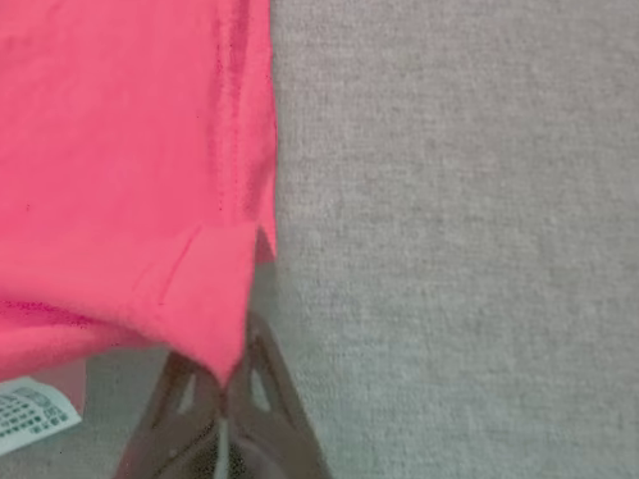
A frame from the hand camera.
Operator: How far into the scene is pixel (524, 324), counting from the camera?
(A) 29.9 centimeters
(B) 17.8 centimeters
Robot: B
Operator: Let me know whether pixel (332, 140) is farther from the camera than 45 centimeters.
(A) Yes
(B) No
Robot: B
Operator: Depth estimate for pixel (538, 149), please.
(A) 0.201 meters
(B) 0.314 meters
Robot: A
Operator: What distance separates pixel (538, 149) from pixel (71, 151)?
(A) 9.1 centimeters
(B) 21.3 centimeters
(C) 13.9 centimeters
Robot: C
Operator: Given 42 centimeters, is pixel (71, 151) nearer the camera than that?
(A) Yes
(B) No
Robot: A
